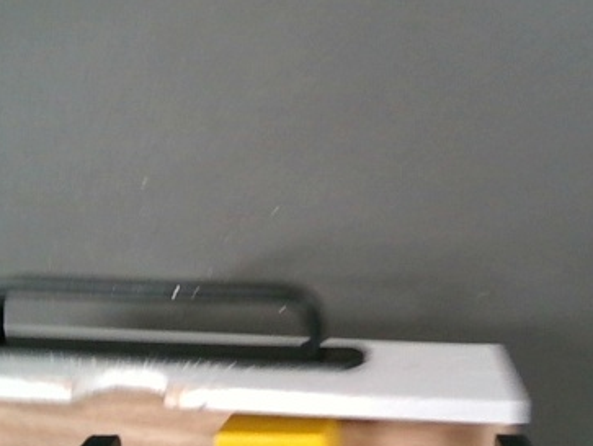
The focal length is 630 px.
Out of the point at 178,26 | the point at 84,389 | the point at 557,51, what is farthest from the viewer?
the point at 178,26

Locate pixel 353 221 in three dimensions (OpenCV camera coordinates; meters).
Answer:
(0.038, -0.001, 0.419)

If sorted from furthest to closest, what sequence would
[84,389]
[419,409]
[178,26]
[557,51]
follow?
[178,26] → [557,51] → [84,389] → [419,409]

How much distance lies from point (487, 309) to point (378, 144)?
131 millimetres

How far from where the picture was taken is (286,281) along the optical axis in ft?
1.413

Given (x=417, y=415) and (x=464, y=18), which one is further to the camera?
(x=464, y=18)

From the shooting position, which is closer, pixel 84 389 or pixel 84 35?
pixel 84 389

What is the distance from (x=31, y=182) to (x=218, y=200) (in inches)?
5.27

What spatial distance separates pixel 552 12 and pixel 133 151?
0.943ft

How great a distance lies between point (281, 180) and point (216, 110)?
6.4 centimetres

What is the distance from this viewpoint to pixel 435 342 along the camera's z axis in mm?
418

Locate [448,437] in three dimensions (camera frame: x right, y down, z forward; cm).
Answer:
(7.6, 10.7, 30.8)

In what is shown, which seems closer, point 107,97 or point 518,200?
point 518,200

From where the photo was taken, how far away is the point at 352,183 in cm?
41.6

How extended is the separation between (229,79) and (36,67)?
0.442 feet

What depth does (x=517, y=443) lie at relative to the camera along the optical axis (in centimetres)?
13.7

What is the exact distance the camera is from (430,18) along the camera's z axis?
397 mm

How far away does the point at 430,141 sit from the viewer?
1.329ft

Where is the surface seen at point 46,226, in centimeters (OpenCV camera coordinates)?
(-17.5, 0.2, 45.4)

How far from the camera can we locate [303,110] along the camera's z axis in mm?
416

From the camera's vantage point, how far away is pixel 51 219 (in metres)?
0.453

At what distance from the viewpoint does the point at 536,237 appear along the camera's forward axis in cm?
40.1

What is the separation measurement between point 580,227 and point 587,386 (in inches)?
4.19
